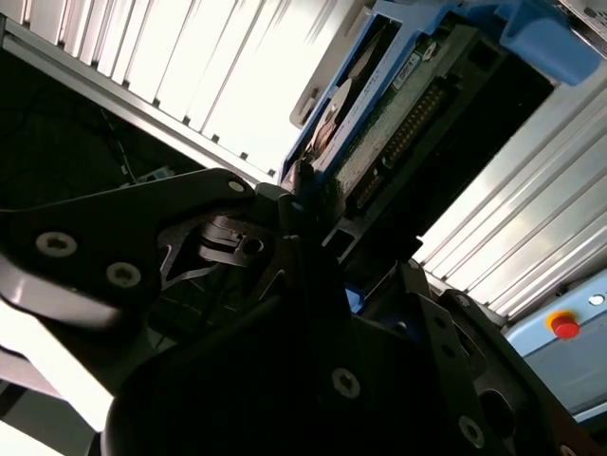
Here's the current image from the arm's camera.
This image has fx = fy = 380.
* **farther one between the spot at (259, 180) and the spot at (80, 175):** the spot at (80, 175)
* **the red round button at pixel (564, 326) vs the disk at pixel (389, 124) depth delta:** 35.6 cm
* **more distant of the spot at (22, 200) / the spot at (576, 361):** the spot at (22, 200)
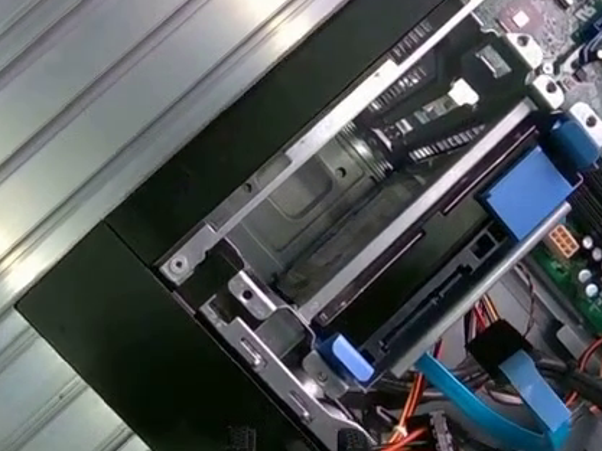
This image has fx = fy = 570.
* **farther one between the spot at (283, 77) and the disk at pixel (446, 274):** the disk at pixel (446, 274)
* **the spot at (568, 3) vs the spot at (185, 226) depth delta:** 18.6 cm
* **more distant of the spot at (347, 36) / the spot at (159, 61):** the spot at (159, 61)
